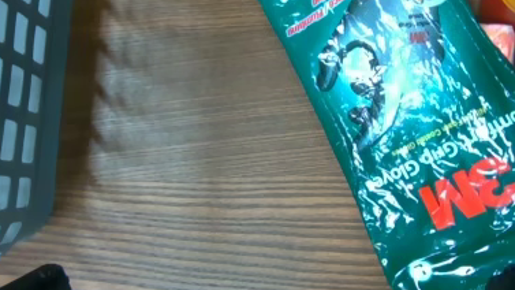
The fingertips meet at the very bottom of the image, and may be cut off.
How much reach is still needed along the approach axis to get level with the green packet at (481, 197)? 0.156 meters
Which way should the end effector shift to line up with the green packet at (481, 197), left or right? Right
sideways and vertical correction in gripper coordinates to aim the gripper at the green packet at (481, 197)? Right: 0.120 meters, down: 0.084 meters
